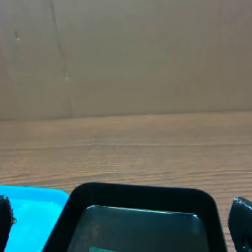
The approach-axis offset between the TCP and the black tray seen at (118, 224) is 14.7 cm.
